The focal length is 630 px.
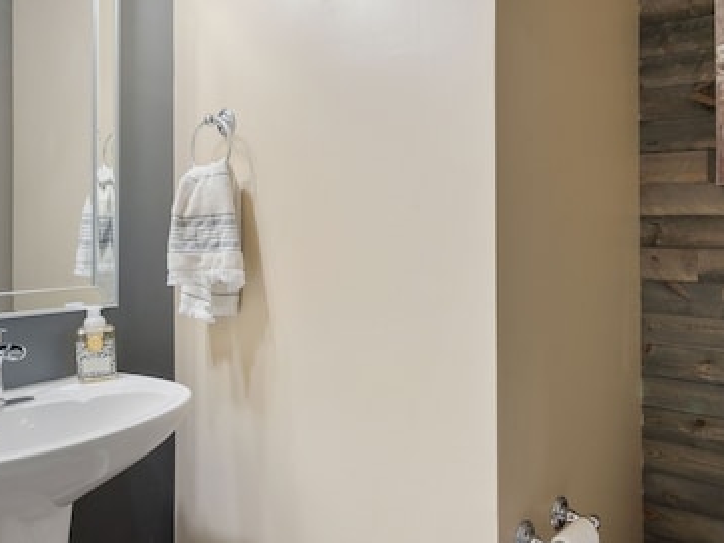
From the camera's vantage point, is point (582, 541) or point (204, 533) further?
point (204, 533)

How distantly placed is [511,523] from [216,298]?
881 mm

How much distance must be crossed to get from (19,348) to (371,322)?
2.68ft

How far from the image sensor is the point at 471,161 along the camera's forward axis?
1.17 m

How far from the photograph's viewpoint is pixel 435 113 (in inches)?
48.2

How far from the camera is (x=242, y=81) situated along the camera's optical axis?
1.66 meters

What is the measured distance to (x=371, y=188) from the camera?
136 centimetres

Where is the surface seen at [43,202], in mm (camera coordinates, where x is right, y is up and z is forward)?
(-780, 180, 1685)

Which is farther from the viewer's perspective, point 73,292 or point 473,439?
point 73,292

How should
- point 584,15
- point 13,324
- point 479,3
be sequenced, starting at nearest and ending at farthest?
point 479,3
point 584,15
point 13,324

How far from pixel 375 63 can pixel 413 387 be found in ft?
2.27

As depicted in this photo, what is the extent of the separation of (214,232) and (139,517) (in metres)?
0.87

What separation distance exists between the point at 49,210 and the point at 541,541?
140 centimetres

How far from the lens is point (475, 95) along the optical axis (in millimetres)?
1154

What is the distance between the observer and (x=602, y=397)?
5.02 feet

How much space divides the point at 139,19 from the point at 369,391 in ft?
4.04

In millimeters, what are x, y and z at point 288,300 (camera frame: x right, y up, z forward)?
(-169, -66, 1574)

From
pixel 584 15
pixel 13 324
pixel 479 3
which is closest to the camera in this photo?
pixel 479 3

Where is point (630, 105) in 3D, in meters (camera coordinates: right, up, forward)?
(0.73, 0.45, 1.60)

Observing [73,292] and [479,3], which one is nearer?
[479,3]

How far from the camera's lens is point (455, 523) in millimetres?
1262

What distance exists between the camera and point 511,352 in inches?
47.8

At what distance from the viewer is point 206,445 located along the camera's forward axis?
1859 millimetres
